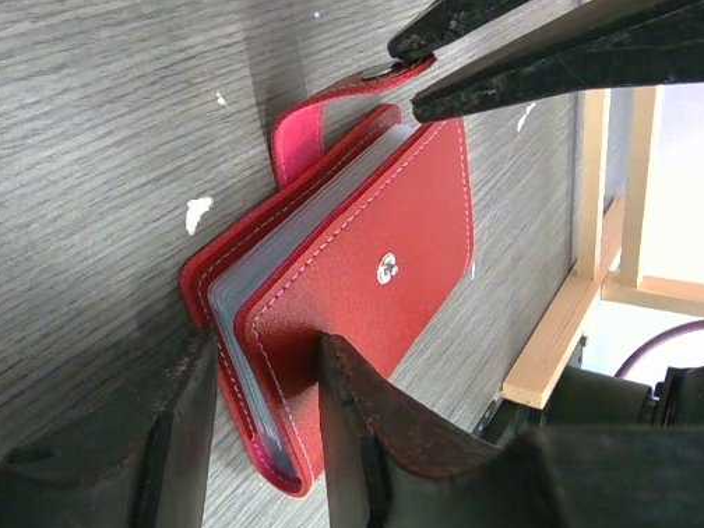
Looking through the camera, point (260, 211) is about 15.3 cm away.
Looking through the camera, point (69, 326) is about 11.5 cm away.
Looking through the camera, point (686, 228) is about 63.5 cm away.
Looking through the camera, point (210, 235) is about 14.5 cm away.
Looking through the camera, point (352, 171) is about 16.6 cm away.
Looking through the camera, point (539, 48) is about 12.2 cm away.
